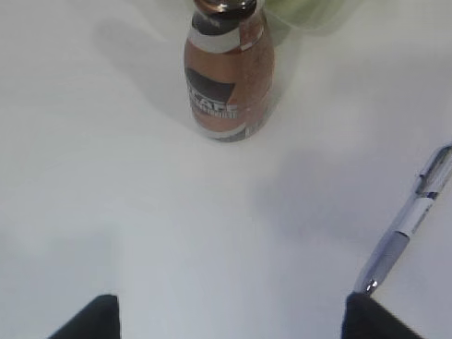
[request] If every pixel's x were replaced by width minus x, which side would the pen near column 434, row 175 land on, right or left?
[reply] left
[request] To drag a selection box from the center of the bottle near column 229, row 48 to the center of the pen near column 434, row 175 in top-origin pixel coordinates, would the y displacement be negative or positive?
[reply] positive
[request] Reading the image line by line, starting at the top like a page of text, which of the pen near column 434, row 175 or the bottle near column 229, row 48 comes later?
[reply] the pen
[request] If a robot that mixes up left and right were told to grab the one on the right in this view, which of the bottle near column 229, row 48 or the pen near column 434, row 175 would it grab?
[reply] the bottle
